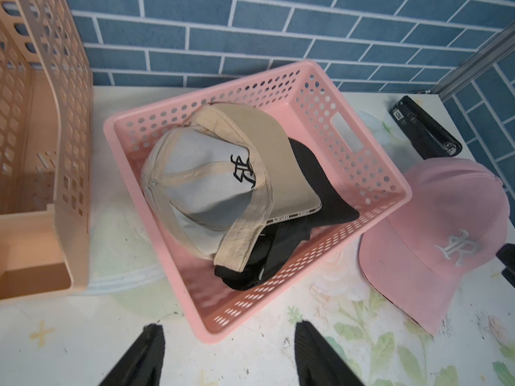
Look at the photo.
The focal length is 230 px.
**how far forward must the claw go to be level with the black cap at (x=316, y=190)
Report lengths in cm. Digits only.**
24.9

**Estimate the left/right move needed to align the gripper with the pink basket at (x=369, y=154). Report lengths in cm. Digits only. Count right as positive.**
21.5

**Which side of the fingers is the black cap at (x=316, y=190) on, and how far over? Report lengths in cm. Digits only. Count right as positive.**
13.3

**How much lateral travel brings the tool tip in line with the beige cap at (x=210, y=182)? Report lengths in cm. Digits only. Use signs: + is right.**
-2.2

